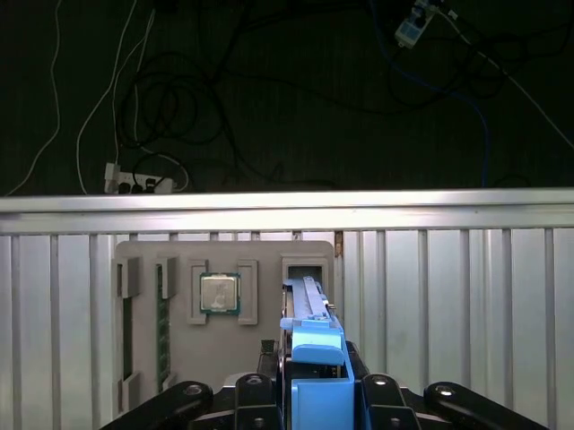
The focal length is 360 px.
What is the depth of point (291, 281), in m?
0.238
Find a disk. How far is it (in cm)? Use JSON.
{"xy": [314, 344], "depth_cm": 13.3}
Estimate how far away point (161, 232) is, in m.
0.346
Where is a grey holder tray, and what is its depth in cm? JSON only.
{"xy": [153, 359], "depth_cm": 33.6}
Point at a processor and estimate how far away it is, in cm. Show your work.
Position in the image: (217, 292)
Opposite edges: (219, 273), (219, 313)
Apparent size = 313 - 273 = 40 px
Real size ≈ 3.6 cm
Distance from the camera = focal length * real size / apparent size = 360 * 3.6 / 40 = 32.4 cm
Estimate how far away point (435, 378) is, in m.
0.338
